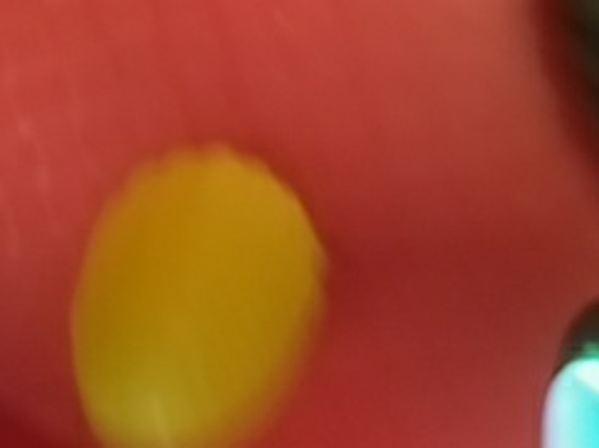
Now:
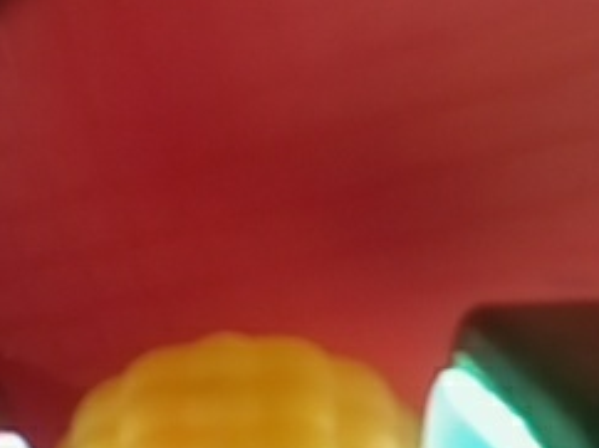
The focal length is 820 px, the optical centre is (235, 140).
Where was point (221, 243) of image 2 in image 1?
[42, 213]
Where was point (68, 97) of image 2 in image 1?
out of view
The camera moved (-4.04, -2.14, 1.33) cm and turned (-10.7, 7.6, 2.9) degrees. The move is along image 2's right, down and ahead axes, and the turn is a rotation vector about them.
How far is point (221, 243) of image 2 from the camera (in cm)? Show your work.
Match in image 1: (42, 213)
Lens distortion: small
Corrected for the turn = (42, 213) rotated by (10.7, -7.6, -2.9) degrees = (-77, 72)
Parallax in x = -77 - 221 = -298 px
Pixels from centre = -77 - 235 = -312 px
Depth = (focal length × move right - pixels from centre × move ahead) / parallax = (820 × (-4.04) - (-312) × 1.33) / (-298) = (-3312.8 - (-414.96)) / (-298) = -2897.84 / (-298) = 9.7 cm
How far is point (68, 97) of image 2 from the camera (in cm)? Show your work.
Match in image 1: out of view, so can't triangulate
Estimated depth ≈ 9.2 cm
